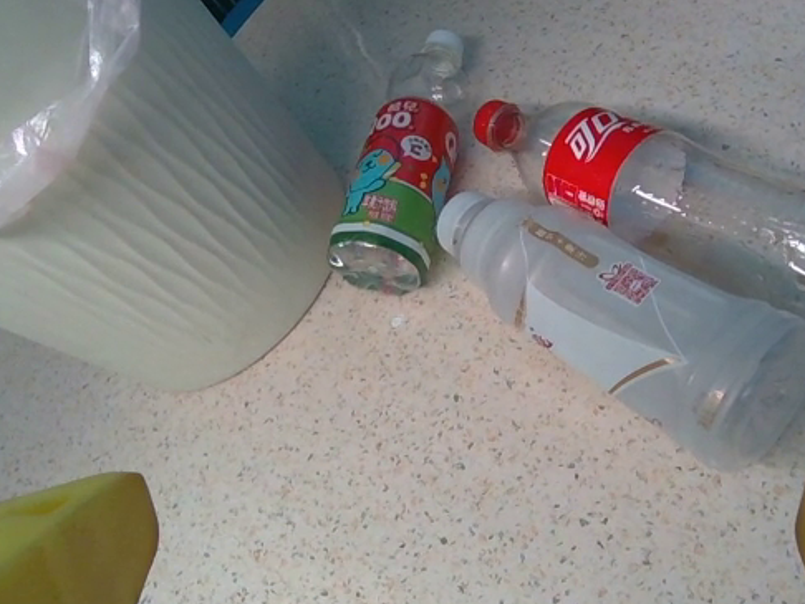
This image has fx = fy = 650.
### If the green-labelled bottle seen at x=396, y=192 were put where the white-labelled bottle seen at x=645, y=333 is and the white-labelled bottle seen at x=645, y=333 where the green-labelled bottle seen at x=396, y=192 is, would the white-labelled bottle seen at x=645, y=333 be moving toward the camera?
no

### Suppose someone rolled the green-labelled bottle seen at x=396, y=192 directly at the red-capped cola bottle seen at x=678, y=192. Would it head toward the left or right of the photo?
right

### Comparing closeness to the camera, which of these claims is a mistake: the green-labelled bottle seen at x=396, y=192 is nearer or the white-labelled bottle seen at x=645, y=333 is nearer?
the green-labelled bottle is nearer

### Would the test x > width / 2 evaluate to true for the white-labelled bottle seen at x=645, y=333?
yes

